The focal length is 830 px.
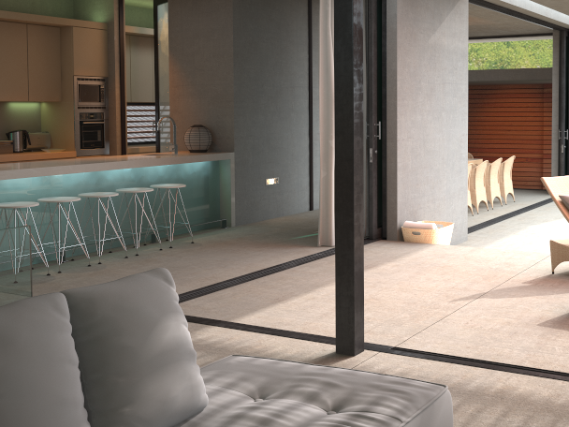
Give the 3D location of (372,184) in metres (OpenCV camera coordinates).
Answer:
(0.95, -0.32, 8.85)

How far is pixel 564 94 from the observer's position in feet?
51.3

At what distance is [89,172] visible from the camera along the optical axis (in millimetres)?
8260

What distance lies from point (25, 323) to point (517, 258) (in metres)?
6.24

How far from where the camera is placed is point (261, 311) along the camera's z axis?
593 cm

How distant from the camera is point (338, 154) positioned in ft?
15.3

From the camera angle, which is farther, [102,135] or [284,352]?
[102,135]

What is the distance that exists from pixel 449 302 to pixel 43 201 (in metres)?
3.63

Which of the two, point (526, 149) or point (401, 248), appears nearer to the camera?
point (401, 248)

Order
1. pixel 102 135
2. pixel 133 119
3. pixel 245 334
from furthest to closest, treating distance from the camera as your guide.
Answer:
pixel 133 119 > pixel 102 135 > pixel 245 334

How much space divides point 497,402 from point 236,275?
345cm

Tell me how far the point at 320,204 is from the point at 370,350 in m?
3.71

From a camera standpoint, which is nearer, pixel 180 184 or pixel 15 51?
pixel 180 184

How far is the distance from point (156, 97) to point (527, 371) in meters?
7.92

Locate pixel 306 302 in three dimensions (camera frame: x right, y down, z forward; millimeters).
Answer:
(165, 656, 6162)

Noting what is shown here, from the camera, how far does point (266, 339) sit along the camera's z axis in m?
5.14

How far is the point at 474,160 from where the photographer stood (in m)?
15.0

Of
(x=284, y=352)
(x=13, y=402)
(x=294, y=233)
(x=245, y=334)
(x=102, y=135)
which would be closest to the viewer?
(x=13, y=402)

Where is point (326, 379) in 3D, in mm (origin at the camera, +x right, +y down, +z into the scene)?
(154, 606, 3074)

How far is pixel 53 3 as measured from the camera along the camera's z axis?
10901 millimetres

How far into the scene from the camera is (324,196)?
850cm

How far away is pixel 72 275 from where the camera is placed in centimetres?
721

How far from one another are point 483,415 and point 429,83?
244 inches
